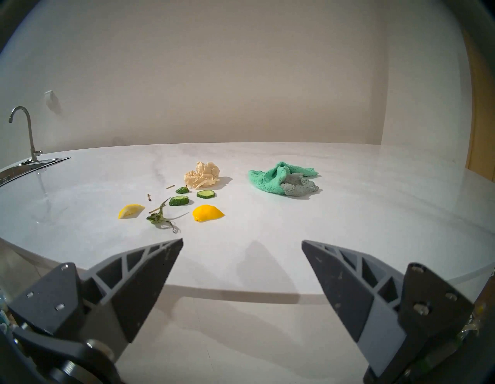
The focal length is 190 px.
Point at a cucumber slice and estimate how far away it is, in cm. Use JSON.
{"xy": [177, 200], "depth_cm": 26.7}
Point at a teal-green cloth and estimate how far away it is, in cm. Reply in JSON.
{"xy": [265, 184], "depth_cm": 31.5}
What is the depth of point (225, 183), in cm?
35.8
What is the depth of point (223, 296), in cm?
13.2
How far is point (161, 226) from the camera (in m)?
0.21
